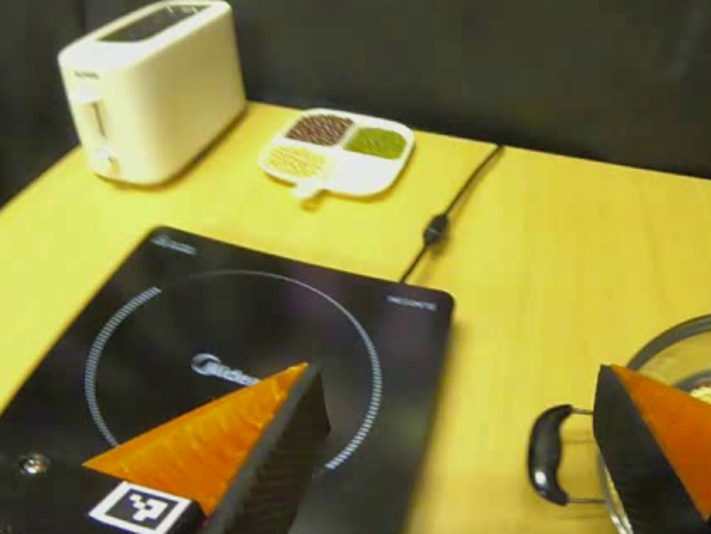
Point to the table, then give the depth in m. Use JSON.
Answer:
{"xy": [548, 237], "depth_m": 0.518}

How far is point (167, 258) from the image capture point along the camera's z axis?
42.1 centimetres

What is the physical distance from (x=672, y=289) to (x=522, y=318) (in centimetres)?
15.6

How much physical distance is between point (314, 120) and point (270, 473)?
1.979 ft

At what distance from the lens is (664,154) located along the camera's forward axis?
0.56 meters

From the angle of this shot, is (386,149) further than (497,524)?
Yes

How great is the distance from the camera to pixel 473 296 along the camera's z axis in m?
0.47

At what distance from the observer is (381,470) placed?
0.30 metres

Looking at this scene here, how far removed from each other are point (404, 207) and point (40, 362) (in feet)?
1.27

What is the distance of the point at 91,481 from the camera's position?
0.09m

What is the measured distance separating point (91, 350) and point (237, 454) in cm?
27.6

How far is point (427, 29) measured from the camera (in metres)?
0.54

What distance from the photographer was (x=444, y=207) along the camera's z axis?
21.89 inches

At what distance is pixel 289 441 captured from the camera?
131mm

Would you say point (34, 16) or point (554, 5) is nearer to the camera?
point (554, 5)

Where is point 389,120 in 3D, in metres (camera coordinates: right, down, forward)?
(0.040, -0.206, 0.652)

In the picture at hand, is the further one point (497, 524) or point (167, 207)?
point (167, 207)

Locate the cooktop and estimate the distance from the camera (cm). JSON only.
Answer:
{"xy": [260, 357], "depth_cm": 35.7}

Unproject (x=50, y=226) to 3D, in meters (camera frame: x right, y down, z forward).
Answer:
(-0.329, -0.028, 0.521)
